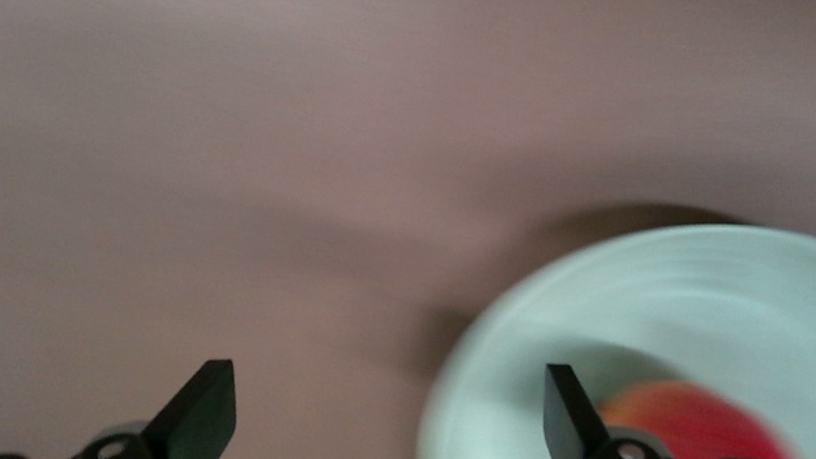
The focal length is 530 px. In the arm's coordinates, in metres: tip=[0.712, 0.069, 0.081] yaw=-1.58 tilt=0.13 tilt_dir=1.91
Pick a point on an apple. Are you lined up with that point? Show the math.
Apple: at (691, 426)
Where the gripper would land: (424, 283)
Offset right in the picture: about 0.109 m
Offset up in the picture: about -0.044 m
Picture right, in the arm's axes = (cos(yaw), sin(yaw)) = (cos(-1.58), sin(-1.58)) = (-0.009, -1.000)
Picture up, in the arm's axes = (-sin(yaw), cos(yaw)) = (1.000, -0.009)
Move = offset right * picture right + offset up * picture up = 0.109 * (-0.009, -1.000) + (-0.044) * (1.000, -0.009) = (-0.045, -0.109) m
Goal = tip + move = (0.712, 0.069) + (-0.045, -0.109) = (0.667, -0.040) m
Length of the move = sqrt((-0.045)^2 + (-0.109)^2) = 0.118 m
Lined up (within 0.02 m)? 0.118 >= 0.02, so no
